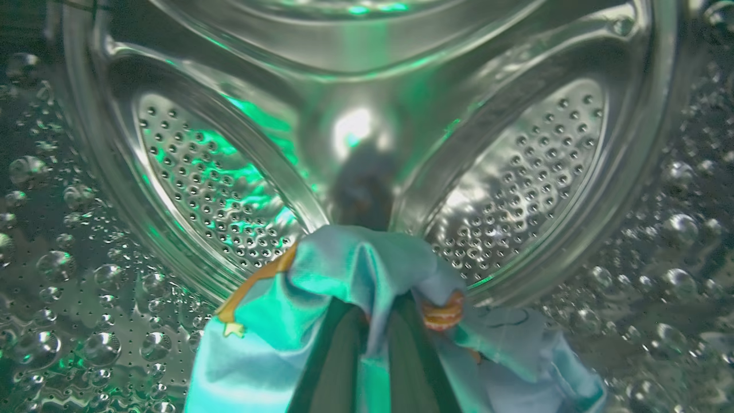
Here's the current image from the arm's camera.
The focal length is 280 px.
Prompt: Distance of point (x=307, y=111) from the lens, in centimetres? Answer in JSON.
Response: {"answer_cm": 23.7}

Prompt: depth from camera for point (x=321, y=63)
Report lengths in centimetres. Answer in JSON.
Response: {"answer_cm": 22.1}

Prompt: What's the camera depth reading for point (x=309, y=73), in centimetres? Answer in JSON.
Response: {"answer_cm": 22.4}

